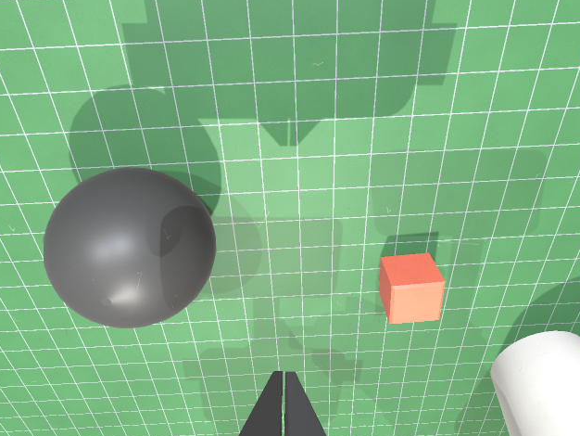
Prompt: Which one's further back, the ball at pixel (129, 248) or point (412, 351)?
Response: point (412, 351)

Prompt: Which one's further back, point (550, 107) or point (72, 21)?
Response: point (550, 107)

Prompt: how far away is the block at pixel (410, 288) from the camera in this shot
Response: 7.4 inches

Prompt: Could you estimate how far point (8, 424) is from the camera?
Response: 11.1 inches

